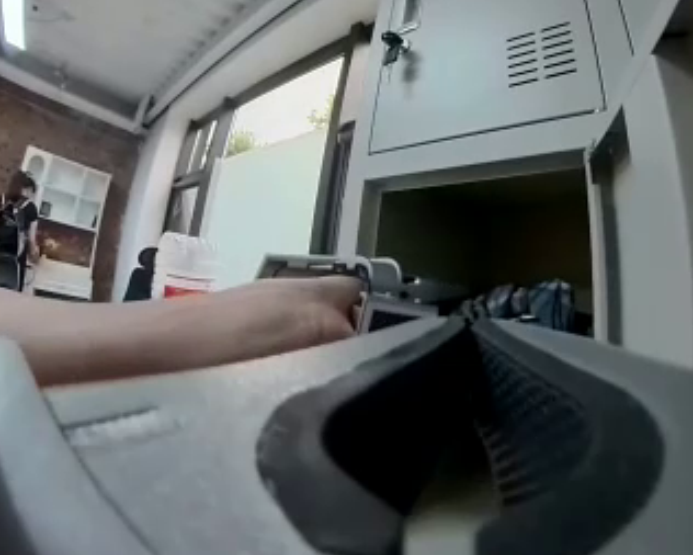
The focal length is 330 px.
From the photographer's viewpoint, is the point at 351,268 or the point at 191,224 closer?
the point at 351,268

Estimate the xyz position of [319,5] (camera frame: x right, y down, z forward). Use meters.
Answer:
(-0.260, -1.452, 1.484)

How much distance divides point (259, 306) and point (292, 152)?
6.446 feet

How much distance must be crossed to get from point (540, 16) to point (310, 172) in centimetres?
169.7

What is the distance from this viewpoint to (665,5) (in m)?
0.048

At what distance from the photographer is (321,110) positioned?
186.4 centimetres

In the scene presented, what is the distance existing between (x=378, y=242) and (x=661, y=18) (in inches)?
13.53

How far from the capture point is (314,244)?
1564 millimetres

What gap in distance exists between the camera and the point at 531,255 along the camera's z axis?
0.599m

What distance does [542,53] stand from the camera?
0.211 meters

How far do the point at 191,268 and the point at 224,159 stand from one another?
1658 mm

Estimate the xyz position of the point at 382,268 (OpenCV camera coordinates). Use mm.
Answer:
(27, -6, 262)

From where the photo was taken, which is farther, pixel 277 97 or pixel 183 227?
pixel 183 227

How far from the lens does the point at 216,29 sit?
2.281m

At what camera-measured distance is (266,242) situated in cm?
208.2

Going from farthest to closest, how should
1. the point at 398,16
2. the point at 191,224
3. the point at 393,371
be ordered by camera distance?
the point at 191,224 → the point at 398,16 → the point at 393,371

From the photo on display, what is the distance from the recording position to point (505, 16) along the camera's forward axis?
0.236m
